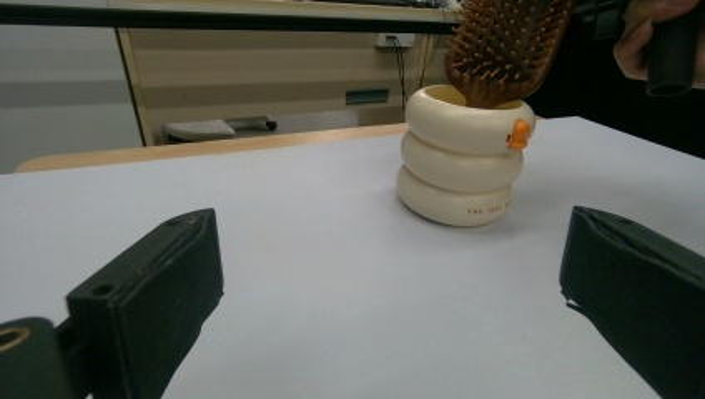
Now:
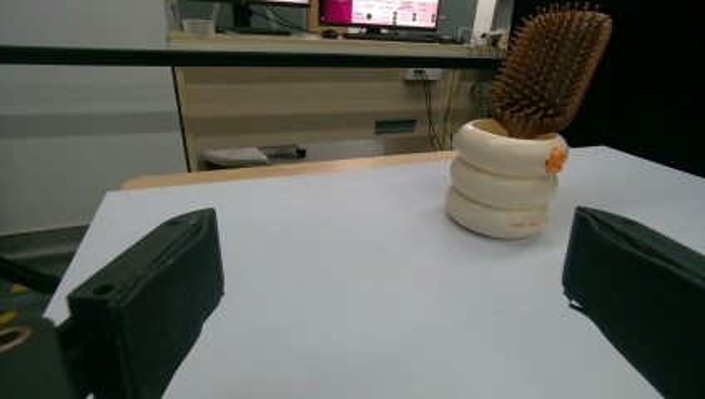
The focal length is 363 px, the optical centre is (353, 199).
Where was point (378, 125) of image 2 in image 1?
[348, 95]
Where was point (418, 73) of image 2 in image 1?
[390, 40]
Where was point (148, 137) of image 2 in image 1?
[95, 108]
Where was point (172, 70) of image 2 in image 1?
[115, 33]
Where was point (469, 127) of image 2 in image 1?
[422, 94]
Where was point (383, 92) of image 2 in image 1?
[353, 59]
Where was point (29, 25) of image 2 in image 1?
out of view
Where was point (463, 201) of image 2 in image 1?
[415, 184]
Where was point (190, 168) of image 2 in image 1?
[145, 143]
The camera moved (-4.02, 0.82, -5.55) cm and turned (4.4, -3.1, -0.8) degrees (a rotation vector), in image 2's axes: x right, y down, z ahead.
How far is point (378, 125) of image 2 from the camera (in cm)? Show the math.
Match in image 1: (348, 95)
Lens distortion: small
Corrected for the turn = (348, 95) rotated by (-4.4, 3.1, 0.8) degrees = (369, 125)
Parallax in x = 369 - 378 = -9 px, too small to triangulate
Estimated depth ~ 165.8 cm
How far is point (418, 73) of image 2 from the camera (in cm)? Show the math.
Match in image 1: (390, 40)
Lens distortion: small
Corrected for the turn = (390, 40) rotated by (-4.4, 3.1, 0.8) degrees = (411, 72)
Parallax in x = 411 - 418 = -7 px, too small to triangulate
Estimated depth ~ 158.9 cm
